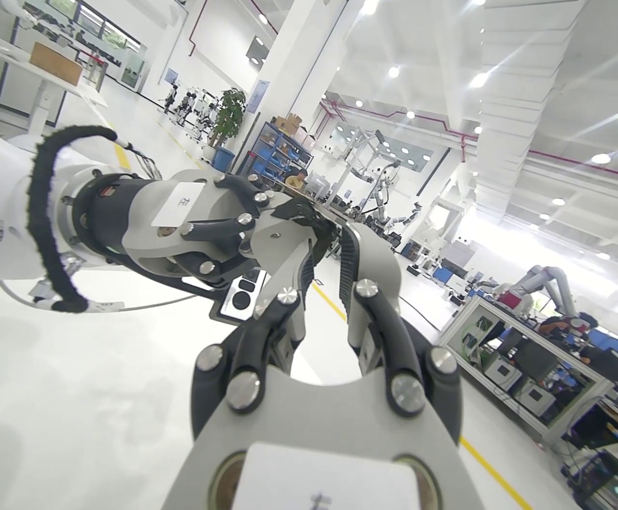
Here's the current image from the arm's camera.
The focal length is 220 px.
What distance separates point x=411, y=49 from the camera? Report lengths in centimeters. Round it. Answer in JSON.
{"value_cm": 460}

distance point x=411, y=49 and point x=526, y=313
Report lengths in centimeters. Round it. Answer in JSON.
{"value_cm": 537}

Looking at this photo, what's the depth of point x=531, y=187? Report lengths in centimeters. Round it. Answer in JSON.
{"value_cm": 546}

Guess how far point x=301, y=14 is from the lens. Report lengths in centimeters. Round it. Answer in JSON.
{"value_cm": 407}

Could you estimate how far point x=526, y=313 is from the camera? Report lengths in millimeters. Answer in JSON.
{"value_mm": 2577}

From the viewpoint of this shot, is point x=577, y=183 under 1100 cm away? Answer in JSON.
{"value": true}

